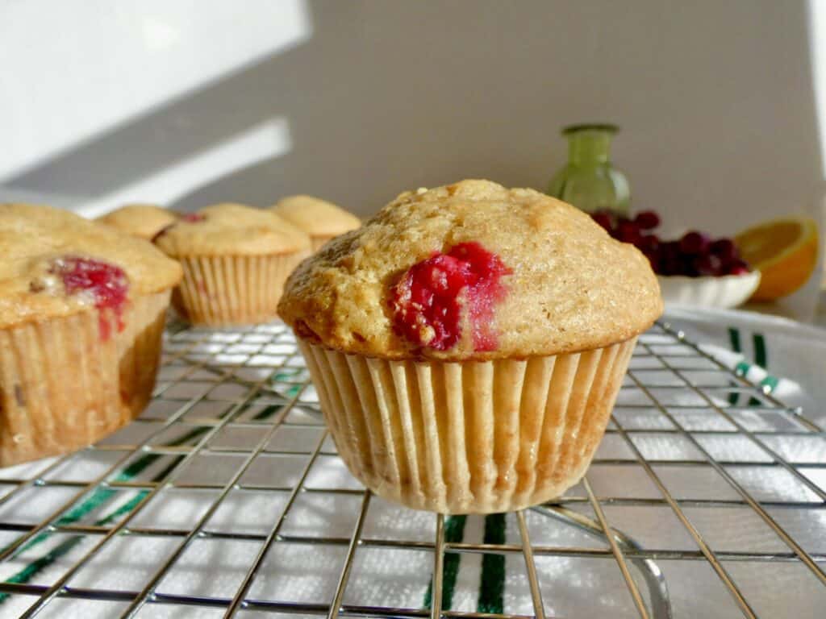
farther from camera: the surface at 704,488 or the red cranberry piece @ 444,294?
The surface at 704,488.
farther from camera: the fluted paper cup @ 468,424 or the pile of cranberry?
The pile of cranberry.
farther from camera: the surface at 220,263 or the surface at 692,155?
The surface at 692,155.
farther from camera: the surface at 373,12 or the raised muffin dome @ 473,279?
The surface at 373,12.
